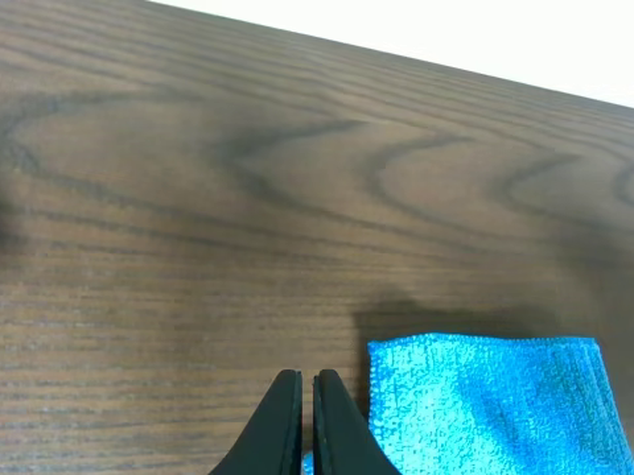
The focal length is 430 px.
**What's the camera's distance to the spot at pixel (140, 264)? (Unit: centimetres) Leave out the unit.**
20.7

**Let me know the depth of the spot at pixel (593, 401). (Unit: centimetres) Leave out the unit.**
22.7

**Is the spot at pixel (188, 330) nearer to the point the photo was taken from than the spot at pixel (493, 201)? Yes or no?**
Yes.

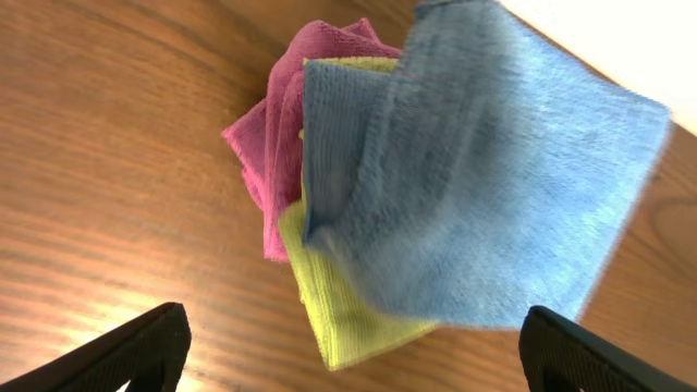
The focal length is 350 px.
**What's the camera's distance to the spot at pixel (412, 130)? (Unit: centimetres) Leave out the unit.**
13.2

**Let me know the depth of the spot at pixel (66, 252). (Unit: centimetres) Leave out the unit.**
20.3

**Is the spot at pixel (205, 368) nearer to the point the photo was taken from than the spot at pixel (601, 264)? Yes or no?**
No.

